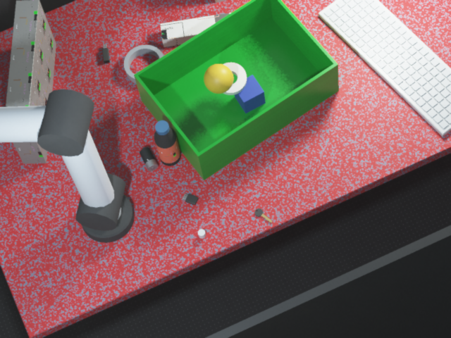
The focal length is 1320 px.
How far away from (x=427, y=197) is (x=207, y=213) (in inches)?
36.49

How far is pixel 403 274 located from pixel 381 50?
0.56 metres

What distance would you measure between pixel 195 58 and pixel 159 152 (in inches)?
10.29

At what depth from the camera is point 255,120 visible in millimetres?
2900

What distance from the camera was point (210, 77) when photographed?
2925 millimetres

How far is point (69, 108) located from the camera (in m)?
2.51

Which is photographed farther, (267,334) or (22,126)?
(267,334)

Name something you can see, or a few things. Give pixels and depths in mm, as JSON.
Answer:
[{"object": "battery", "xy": [149, 159], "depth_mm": 2978}, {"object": "plug", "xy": [190, 198], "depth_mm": 2945}]

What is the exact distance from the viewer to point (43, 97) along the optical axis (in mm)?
3014

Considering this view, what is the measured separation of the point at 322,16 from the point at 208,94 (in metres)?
0.33

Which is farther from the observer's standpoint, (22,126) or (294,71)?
(294,71)

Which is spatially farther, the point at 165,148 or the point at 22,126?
the point at 165,148

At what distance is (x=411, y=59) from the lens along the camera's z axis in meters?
3.04

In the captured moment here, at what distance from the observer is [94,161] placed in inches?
104.58

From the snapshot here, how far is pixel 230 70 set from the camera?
2943mm

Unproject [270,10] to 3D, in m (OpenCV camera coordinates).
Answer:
(0.106, -0.375, 3.105)

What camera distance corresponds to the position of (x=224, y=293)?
3.57 m

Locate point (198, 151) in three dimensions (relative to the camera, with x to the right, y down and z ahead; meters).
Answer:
(-0.062, -0.039, 3.001)
